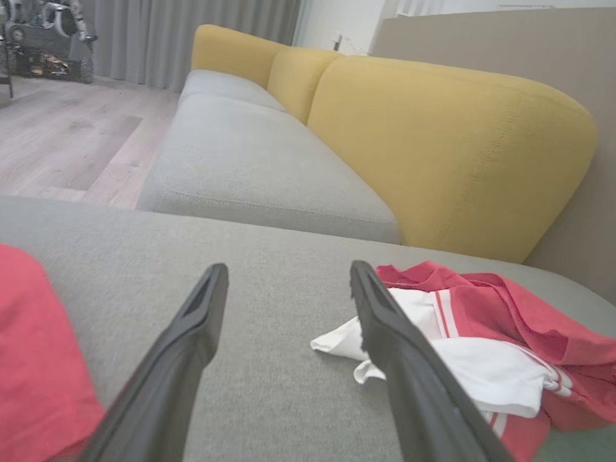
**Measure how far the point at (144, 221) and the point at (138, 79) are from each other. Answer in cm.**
About 346.2 cm

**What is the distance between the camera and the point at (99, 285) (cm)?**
About 25.1 cm

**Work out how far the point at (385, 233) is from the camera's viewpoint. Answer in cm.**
About 71.0 cm

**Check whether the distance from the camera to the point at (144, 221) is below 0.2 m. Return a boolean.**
False

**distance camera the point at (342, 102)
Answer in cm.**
About 122.2 cm

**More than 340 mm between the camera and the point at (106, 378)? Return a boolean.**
False

